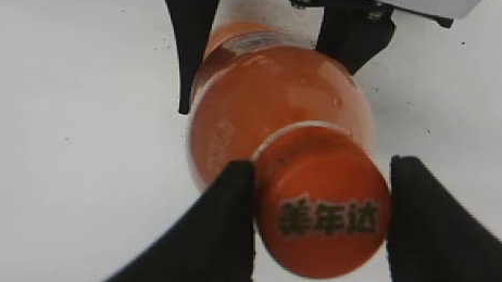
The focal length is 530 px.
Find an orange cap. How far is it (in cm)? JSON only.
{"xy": [323, 194], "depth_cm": 10.9}
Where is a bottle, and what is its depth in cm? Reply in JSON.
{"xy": [275, 104], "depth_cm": 13.9}
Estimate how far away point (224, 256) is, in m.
0.09
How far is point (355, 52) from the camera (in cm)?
24.0
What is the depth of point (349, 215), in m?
0.11
